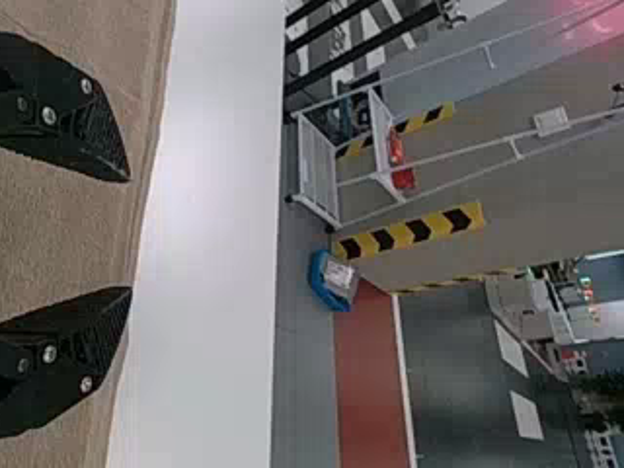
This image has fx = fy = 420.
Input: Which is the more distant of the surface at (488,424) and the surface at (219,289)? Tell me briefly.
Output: The surface at (488,424) is the more distant one.
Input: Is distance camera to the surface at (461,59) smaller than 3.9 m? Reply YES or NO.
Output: YES
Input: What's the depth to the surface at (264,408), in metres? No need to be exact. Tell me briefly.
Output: Roughly 0.4 m.
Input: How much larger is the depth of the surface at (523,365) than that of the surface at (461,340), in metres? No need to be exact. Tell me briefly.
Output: 3.0 m.
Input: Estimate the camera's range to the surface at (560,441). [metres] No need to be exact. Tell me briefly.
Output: It's roughly 8.6 m from the lens.
